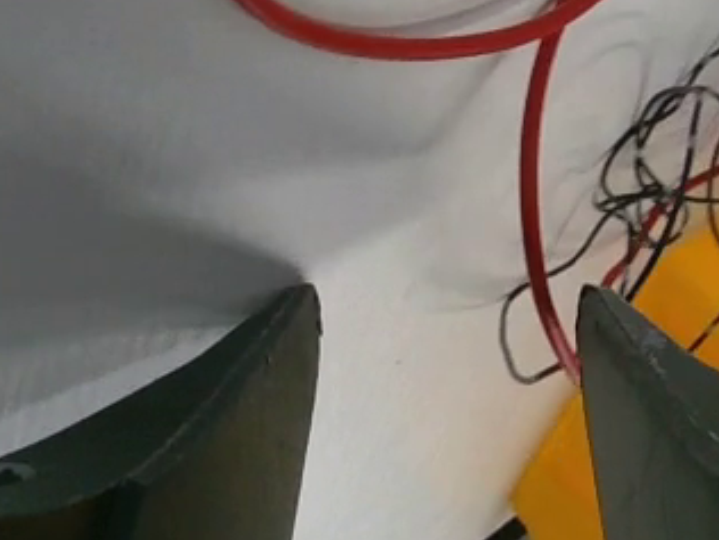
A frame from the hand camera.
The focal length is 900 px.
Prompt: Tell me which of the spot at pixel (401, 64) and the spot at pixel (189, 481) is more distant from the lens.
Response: the spot at pixel (401, 64)

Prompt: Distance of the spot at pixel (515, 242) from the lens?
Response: about 19.7 cm

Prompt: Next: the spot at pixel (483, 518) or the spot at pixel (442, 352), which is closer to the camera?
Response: the spot at pixel (442, 352)

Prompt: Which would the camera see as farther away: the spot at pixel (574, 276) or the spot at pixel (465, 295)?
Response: the spot at pixel (574, 276)

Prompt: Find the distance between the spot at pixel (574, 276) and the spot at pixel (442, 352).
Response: about 5.6 cm

